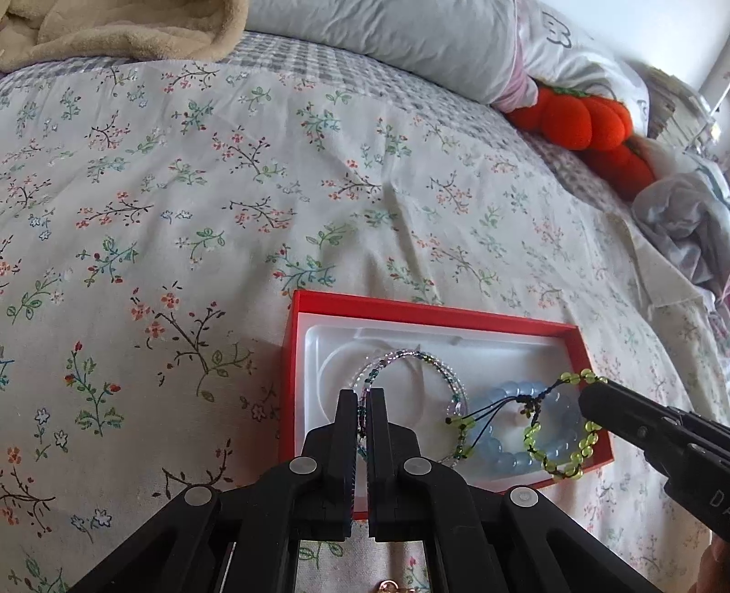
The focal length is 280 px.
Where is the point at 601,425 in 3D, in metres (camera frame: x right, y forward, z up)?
(0.112, 0.123, -0.056)

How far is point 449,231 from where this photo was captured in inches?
12.25

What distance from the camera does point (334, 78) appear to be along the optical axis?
0.342 meters

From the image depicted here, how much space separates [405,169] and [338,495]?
332mm

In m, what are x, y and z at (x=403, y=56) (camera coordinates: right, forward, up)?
(0.070, 0.497, 0.468)

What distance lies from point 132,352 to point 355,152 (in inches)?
10.75

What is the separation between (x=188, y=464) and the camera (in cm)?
12.7

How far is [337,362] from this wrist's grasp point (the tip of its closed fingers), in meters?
0.028

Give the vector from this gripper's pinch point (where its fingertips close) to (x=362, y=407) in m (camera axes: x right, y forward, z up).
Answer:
(-0.001, -0.004, -0.004)

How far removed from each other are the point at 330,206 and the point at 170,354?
7.35 inches

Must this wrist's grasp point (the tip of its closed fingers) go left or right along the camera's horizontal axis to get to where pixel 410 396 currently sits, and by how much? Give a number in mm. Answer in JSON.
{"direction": "right", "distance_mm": 22}

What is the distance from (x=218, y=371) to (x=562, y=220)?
17.78 inches

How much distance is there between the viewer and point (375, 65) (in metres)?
0.501

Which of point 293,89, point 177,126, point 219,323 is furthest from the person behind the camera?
point 293,89

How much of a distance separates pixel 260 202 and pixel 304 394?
0.181m

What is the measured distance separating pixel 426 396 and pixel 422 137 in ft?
0.992

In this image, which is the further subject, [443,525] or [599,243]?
[599,243]

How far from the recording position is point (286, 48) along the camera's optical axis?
40.2 centimetres

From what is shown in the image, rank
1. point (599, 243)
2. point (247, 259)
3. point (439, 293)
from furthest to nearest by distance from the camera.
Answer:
point (599, 243) > point (439, 293) > point (247, 259)

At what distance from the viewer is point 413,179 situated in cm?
33.9

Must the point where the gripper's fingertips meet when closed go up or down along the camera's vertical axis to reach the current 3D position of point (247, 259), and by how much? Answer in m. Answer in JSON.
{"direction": "up", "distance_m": 0.065}

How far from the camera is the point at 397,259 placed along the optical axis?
25.1 centimetres

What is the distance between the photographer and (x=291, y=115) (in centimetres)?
29.6

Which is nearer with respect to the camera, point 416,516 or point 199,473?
point 416,516

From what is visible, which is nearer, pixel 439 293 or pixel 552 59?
pixel 439 293

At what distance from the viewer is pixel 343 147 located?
0.310 m

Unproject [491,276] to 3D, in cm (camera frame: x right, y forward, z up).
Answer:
(10.9, 27.6, 2.6)
